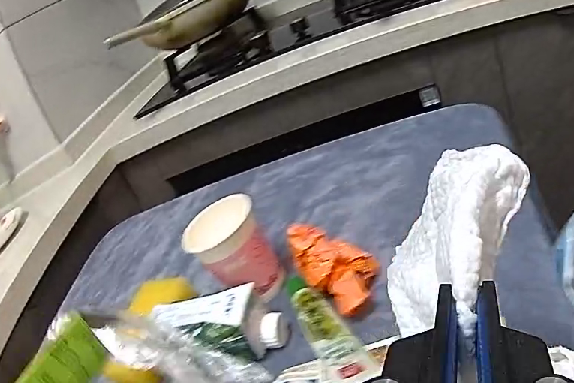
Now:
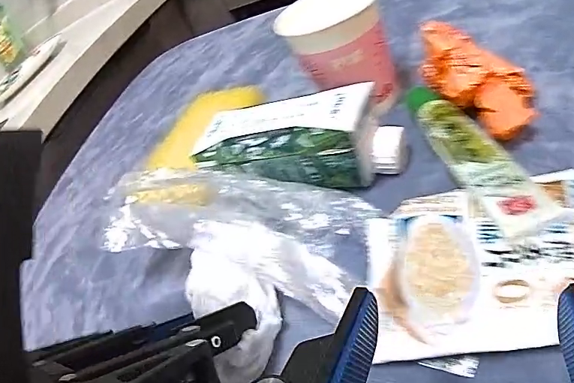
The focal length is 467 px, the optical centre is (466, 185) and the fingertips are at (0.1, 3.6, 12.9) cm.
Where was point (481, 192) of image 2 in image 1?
[327, 362]
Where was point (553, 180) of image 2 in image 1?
[379, 347]
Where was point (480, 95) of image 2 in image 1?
[331, 283]
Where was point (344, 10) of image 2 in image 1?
[228, 227]
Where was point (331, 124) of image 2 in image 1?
[225, 320]
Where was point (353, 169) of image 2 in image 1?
[248, 348]
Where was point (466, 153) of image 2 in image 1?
[320, 332]
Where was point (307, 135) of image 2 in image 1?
[212, 328]
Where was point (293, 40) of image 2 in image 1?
[196, 255]
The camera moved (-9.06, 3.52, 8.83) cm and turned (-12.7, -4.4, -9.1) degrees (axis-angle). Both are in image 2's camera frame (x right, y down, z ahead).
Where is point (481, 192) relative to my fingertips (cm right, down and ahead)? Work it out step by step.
Match in image 1: (327, 362)
Lens distortion: too large to triangulate
Depth by eye: about 22.6 cm
Right of the camera = (x - centre x) * depth / focal length = (481 - 466) * 22.6 / 467 = 0.7 cm
Down from the camera = (y - centre y) * depth / focal length = (192 - 185) * 22.6 / 467 = 0.3 cm
From the fingertips = (right, down, depth) - fingertips = (0.7, 0.3, 22.6) - (0.1, 3.6, 12.9) = (0.6, -3.3, 9.7) cm
Between the fingers? no
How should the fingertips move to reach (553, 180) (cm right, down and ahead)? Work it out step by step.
Match in image 1: (379, 347)
Lens distortion: small
Corrected for the turn = (379, 347) rotated by (12.7, 4.4, 9.1) degrees = (404, 225)
Parallax in x = 404 - 553 = -149 px
Pixels from centre = 404 - 466 = -62 px
Depth = (focal length * move right - pixels from centre * move ahead) / parallax = (467 * (-9.06) - (-62) * 8.83) / (-149) = (-4231.02 - (-547.46)) / (-149) = -3683.56 / (-149) = 24.7 cm
Right of the camera = (x - centre x) * depth / focal length = (553 - 466) * 24.7 / 467 = 4.6 cm
Down from the camera = (y - centre y) * depth / focal length = (180 - 185) * 24.7 / 467 = -0.3 cm
From the fingertips = (right, down, depth) - fingertips = (4.6, -0.3, 24.7) - (0.1, 3.6, 12.9) = (4.5, -3.9, 11.8) cm
Between the fingers? no
